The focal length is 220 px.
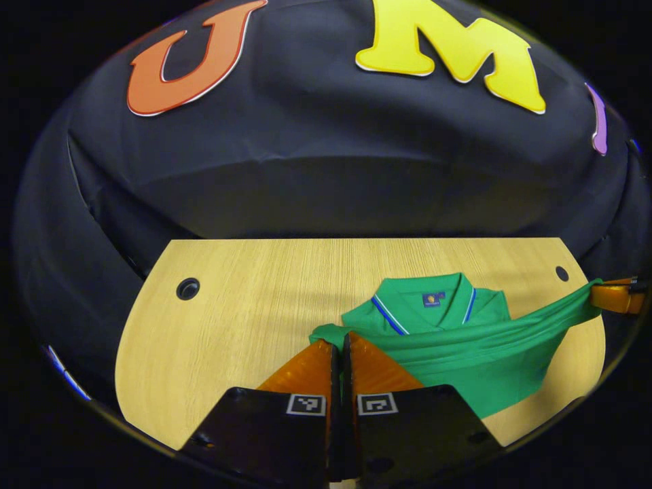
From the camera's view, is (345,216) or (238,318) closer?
(238,318)

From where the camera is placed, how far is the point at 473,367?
0.182 m

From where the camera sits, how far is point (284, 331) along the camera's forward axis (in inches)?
10.75

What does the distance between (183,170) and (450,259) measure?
0.502 m

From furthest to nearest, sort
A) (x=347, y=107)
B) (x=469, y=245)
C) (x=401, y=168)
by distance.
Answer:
(x=469, y=245) > (x=401, y=168) > (x=347, y=107)

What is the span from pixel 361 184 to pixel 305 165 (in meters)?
0.090

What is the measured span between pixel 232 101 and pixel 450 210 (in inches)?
15.81

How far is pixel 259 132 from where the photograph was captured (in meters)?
0.256

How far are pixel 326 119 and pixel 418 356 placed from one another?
35.6cm

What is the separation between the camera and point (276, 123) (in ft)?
0.812

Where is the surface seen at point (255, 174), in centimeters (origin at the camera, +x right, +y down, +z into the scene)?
(-11.1, -12.3, 30.8)

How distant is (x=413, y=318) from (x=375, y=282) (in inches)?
3.43

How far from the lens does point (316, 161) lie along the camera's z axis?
0.289 m

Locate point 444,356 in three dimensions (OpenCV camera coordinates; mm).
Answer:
(140, 155, 201)

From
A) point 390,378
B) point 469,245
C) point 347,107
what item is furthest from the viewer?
point 469,245

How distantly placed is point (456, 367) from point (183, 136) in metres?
0.537

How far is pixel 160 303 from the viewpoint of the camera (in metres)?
0.306

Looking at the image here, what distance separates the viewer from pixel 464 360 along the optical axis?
19.2 centimetres

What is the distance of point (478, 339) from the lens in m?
0.204

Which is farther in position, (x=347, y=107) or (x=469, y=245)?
(x=469, y=245)

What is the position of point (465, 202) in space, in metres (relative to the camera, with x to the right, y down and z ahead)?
(0.241, -0.086, 0.315)

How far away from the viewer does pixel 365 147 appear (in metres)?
0.268
